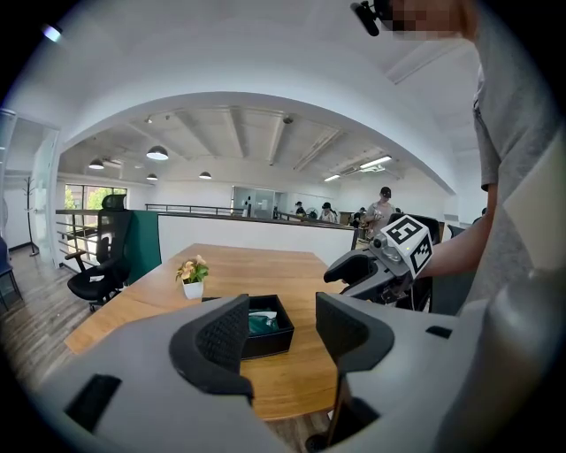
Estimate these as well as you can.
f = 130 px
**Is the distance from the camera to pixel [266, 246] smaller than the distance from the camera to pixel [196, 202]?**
yes

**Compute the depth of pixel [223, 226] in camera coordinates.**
1.02 m

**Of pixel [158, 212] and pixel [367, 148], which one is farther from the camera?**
pixel [367, 148]

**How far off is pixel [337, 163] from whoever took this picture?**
4.76 m

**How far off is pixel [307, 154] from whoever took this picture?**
4.58 m

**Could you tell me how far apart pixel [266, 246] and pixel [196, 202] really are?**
5.79 m

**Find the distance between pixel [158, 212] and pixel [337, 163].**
5.58 m

